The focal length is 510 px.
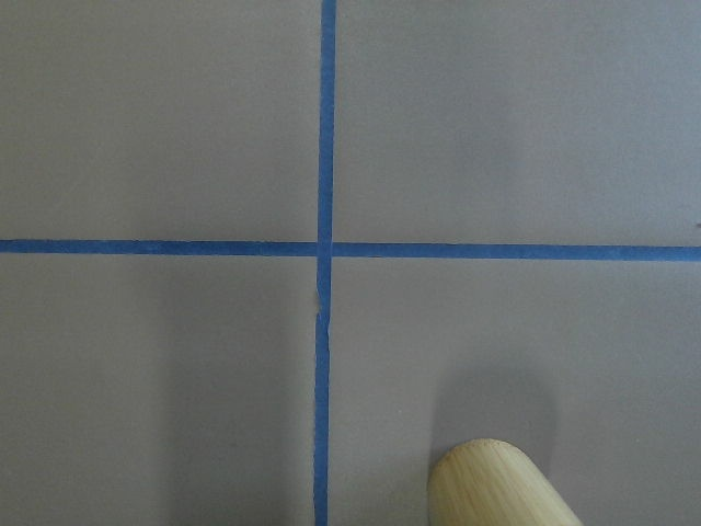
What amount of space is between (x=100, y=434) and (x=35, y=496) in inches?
2.60

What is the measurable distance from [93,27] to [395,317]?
0.970 ft

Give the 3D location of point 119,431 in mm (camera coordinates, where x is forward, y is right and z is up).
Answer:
(359, -165, -121)

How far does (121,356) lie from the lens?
359 millimetres

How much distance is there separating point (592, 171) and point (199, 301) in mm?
290

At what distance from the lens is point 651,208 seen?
13.92 inches

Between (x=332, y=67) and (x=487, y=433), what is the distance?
279 mm

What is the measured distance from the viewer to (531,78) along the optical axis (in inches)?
13.92

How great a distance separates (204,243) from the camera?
357 mm

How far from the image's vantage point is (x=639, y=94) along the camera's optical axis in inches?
13.90

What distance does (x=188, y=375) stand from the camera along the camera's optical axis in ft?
1.176

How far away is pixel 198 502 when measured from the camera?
359 millimetres

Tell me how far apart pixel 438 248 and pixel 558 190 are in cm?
9.3

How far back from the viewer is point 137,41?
356 mm

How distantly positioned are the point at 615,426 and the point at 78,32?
1.540ft

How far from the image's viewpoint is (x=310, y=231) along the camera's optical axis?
0.356 meters

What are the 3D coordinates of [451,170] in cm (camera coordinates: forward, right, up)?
(35.5, 7.0, 6.4)

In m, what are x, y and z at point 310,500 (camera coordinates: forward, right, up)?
(0.358, -0.029, -0.169)
